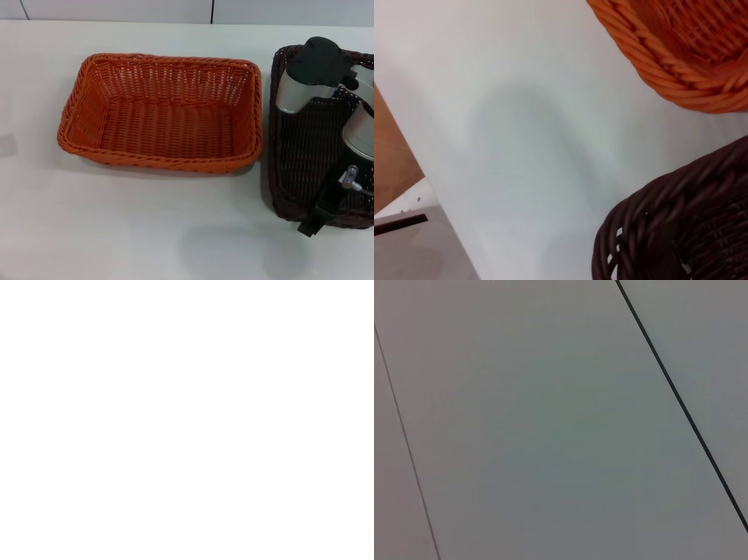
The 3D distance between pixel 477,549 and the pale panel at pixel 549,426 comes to 19.9 centimetres.
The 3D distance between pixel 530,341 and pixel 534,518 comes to 24.1 centimetres.
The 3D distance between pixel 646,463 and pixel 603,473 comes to 5.4 centimetres.
